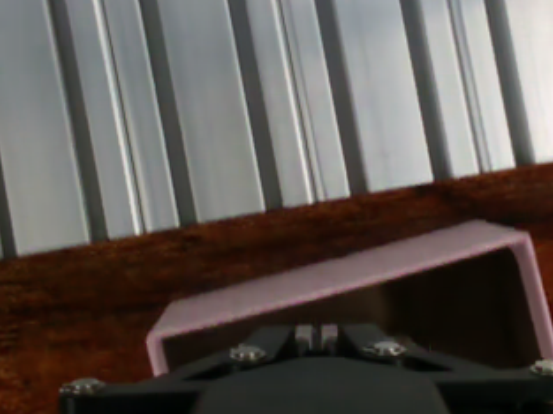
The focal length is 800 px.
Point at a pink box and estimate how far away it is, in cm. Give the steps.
Location: (444, 285)
Edges: (176, 300), (544, 293)
Apparent size = sqrt((544 - 176)^2 + (300 - 293)^2) = 368 px
Real size ≈ 15.8 cm
Distance from the camera = focal length * real size / apparent size = 800 * 15.8 / 368 = 34.3 cm
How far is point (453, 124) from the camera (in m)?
0.378
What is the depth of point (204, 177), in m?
0.368
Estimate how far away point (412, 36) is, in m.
0.378
